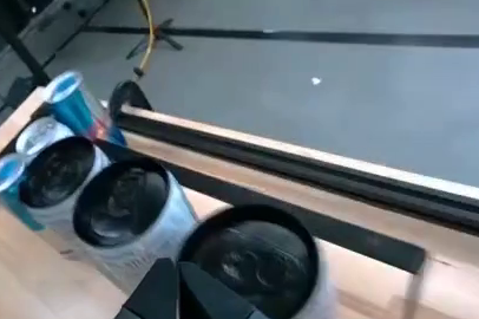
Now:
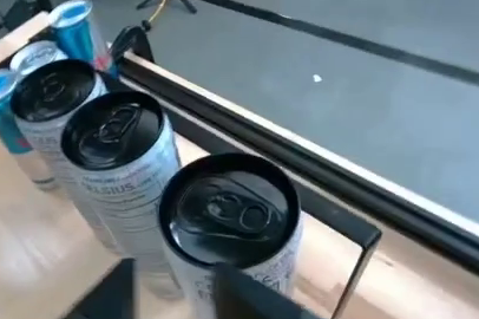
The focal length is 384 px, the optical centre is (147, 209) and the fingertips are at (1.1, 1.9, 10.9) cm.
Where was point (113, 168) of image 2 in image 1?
[129, 241]
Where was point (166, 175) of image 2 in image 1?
[183, 235]
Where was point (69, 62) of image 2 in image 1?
[67, 140]
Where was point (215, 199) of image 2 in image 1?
[231, 258]
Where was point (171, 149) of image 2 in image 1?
[183, 206]
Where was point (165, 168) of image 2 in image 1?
[181, 228]
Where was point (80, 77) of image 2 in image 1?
[80, 154]
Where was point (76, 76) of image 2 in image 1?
[75, 154]
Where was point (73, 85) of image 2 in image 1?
[75, 162]
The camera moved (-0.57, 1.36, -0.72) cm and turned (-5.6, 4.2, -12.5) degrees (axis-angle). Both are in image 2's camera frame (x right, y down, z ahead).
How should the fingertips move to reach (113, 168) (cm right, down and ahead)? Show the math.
Match in image 1: (129, 241)
Lens distortion: small
Corrected for the turn = (129, 241) rotated by (5.6, -4.2, 12.5) degrees = (98, 196)
Parallax in y = 196 - 168 = 28 px
Pixels from centre = 196 - 209 = -13 px
Depth = (focal length * move down - pixels from centre * move ahead) / parallax = (384 * 1.36 - (-13) * (-0.72)) / 28 = (522.24 - 9.36) / 28 = 512.88 / 28 = 18.3 cm
Right of the camera = (x - centre x) * depth / focal length = (113 - 147) * 18.3 / 384 = -1.6 cm
Down from the camera = (y - centre y) * depth / focal length = (168 - 209) * 18.3 / 384 = -2.0 cm
Offset = (right, down, depth) - fingertips = (-1.6, -2.0, 18.3) - (1.1, 1.9, 10.9) = (-2.7, -3.9, 7.4) cm
Between the fingers? no
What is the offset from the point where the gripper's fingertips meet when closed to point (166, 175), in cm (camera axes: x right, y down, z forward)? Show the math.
Match in image 1: (183, 235)
Lens distortion: small
Corrected for the turn = (183, 235) rotated by (5.6, -4.2, 12.5) degrees = (153, 202)
Parallax in y = 202 - 175 = 27 px
Pixels from centre = 202 - 209 = -7 px
Depth = (focal length * move down - pixels from centre * move ahead) / parallax = (384 * 1.36 - (-7) * (-0.72)) / 27 = (522.24 - 5.04) / 27 = 517.2 / 27 = 19.2 cm
Right of the camera = (x - centre x) * depth / focal length = (166 - 147) * 19.2 / 384 = 1.0 cm
Down from the camera = (y - centre y) * depth / focal length = (175 - 209) * 19.2 / 384 = -1.7 cm
Offset = (right, down, depth) - fingertips = (1.0, -1.7, 19.2) - (1.1, 1.9, 10.9) = (-0.1, -3.6, 8.3) cm
Between the fingers? no
